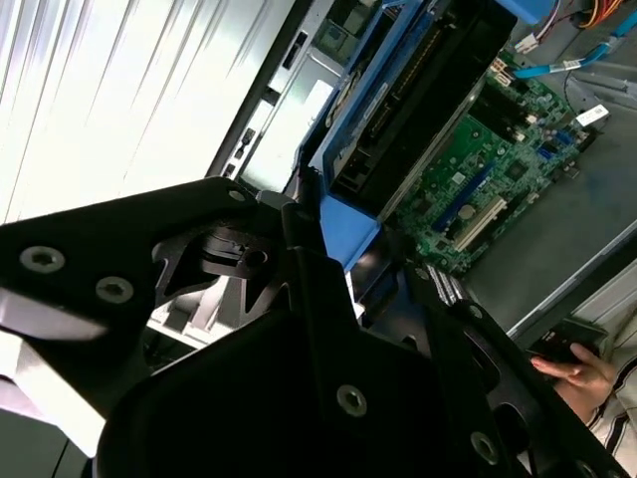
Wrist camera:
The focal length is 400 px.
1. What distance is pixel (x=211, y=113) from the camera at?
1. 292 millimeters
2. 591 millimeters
1.
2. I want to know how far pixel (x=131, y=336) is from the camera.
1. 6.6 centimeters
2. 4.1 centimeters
1.
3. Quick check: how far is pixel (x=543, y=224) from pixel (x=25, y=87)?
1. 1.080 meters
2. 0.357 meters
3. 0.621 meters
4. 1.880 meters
3.
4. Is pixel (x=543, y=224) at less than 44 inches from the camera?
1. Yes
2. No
1.
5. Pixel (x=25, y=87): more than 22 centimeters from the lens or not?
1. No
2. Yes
2.
